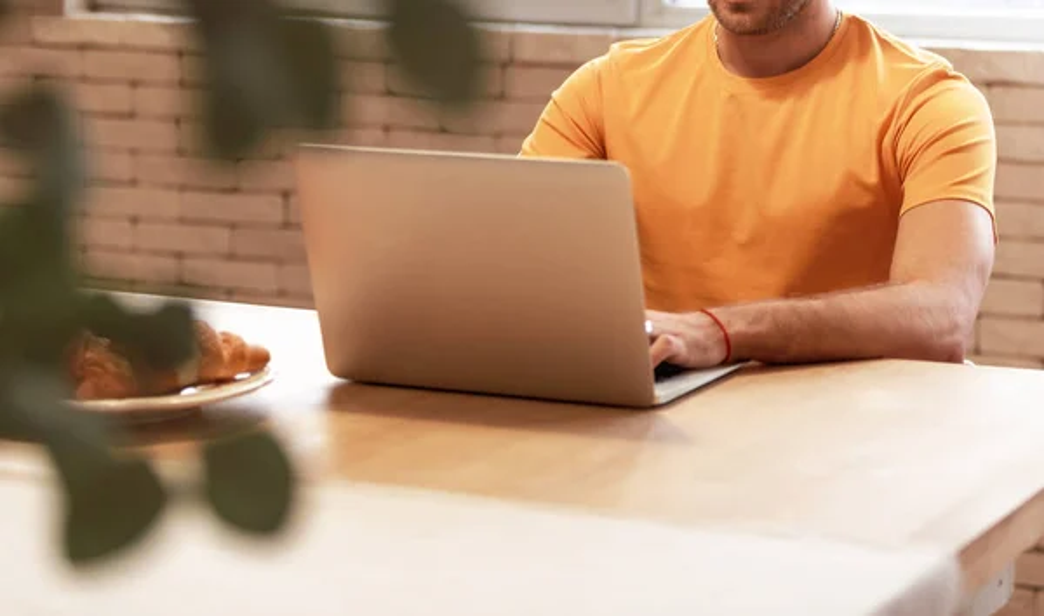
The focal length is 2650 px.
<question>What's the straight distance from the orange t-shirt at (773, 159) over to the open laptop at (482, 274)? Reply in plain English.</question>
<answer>Estimated: 0.86 m.</answer>
